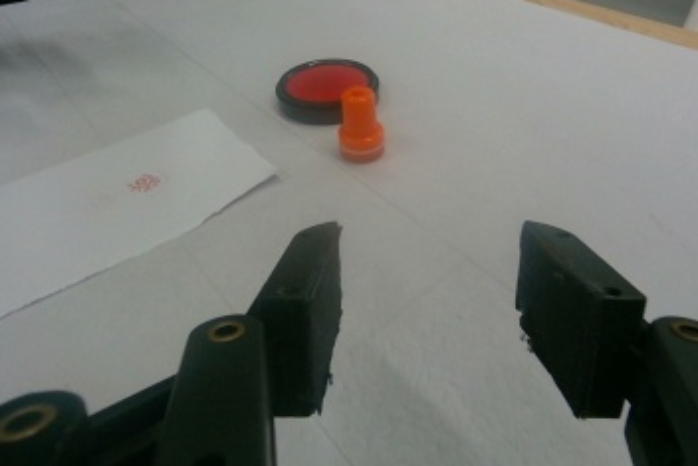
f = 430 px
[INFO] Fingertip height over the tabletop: 2.5 inches
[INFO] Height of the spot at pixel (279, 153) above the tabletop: 0.0 inches
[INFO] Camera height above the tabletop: 5.9 inches
